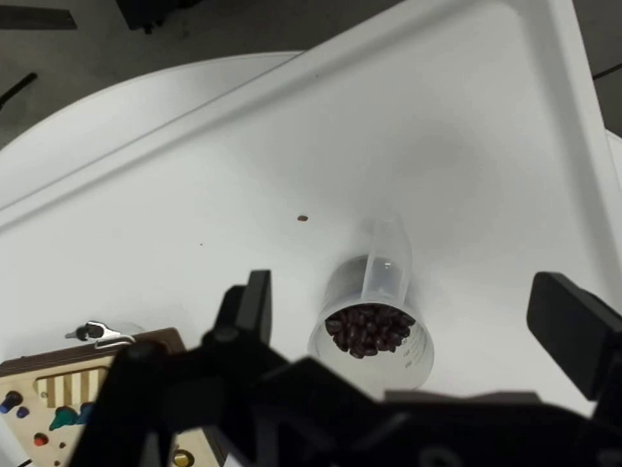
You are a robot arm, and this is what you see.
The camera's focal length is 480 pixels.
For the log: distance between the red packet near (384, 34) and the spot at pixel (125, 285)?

I can't find the red packet in this picture.

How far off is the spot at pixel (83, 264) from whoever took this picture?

About 423 millimeters from the camera.

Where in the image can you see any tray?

(205, 207)

